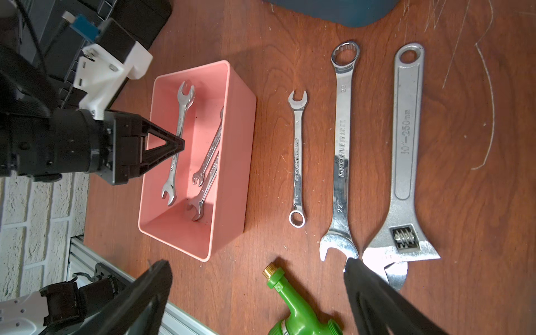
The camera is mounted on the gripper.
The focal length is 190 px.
Where does the open-ended wrench at <180, 116> sit laterally compared with the fingertips, in inches? Roughly is fine. Digits only. Positive means left.
5
Check the wrist cam and decide if the hand goes up or down to aim at the open-ended wrench at <180, 116>.
up
So how far away from us is the open-ended wrench at <180, 116> in this picture, in inches? Roughly is fine. Digits only.
12
